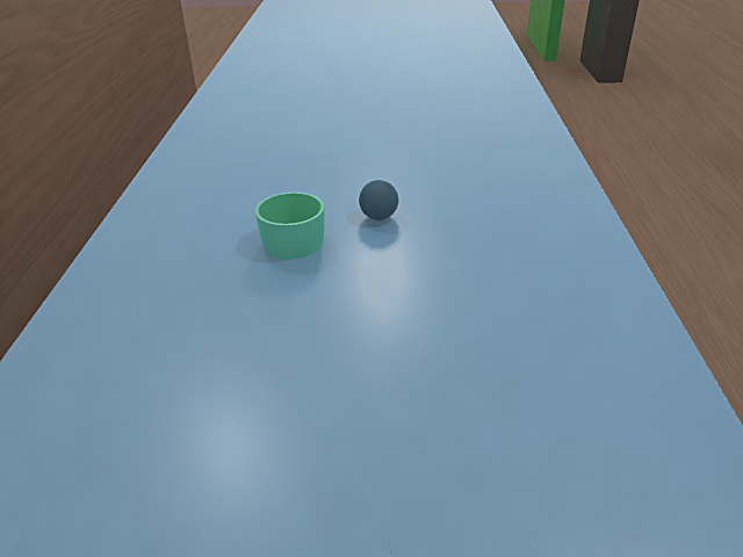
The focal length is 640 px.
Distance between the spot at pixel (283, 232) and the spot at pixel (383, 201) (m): 0.11
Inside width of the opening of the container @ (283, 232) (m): 0.06
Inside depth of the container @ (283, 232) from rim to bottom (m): 0.03
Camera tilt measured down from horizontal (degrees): 35
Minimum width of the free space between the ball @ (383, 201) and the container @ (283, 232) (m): 0.04
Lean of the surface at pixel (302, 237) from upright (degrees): 4
